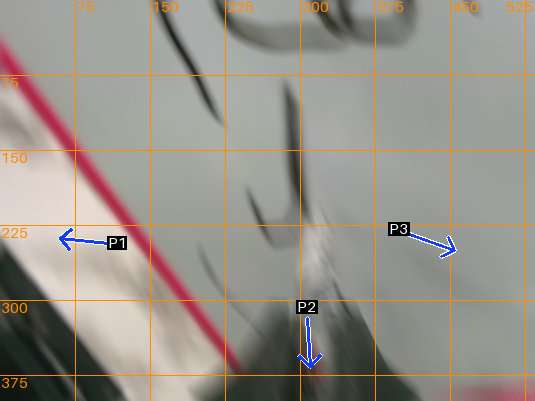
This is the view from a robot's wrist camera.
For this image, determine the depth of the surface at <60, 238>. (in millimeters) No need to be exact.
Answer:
Depth: 435 millimeters.
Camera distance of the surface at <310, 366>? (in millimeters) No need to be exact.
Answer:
114 millimeters.
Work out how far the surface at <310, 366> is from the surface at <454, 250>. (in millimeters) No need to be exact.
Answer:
Approximately 107 millimeters.
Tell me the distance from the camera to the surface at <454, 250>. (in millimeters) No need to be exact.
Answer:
That's 203 millimeters.
